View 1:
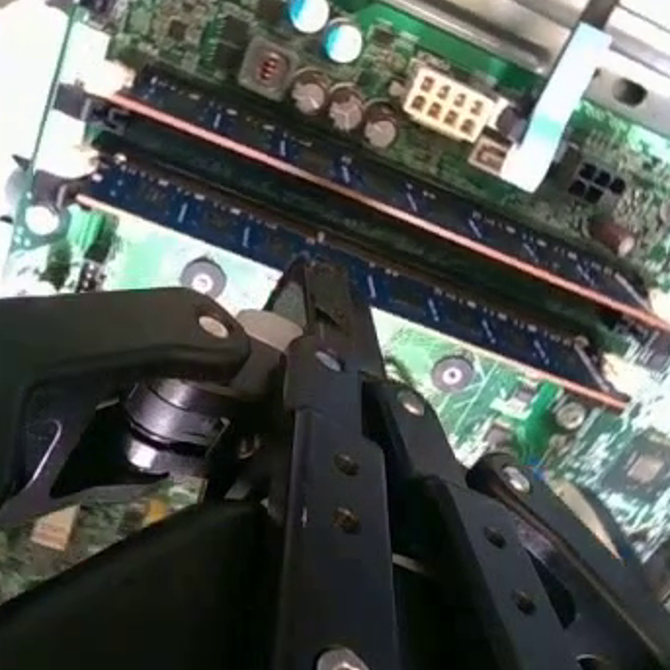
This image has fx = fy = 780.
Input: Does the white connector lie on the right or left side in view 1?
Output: right
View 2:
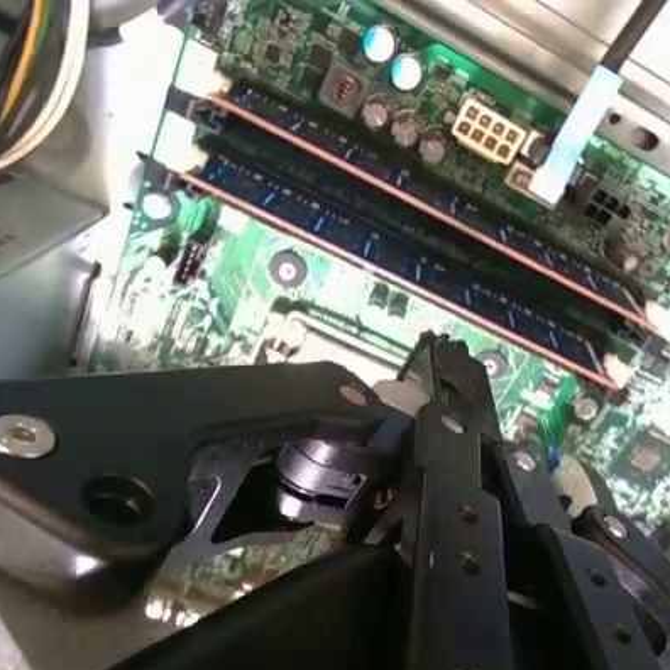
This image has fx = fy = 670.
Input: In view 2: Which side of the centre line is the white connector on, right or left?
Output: right
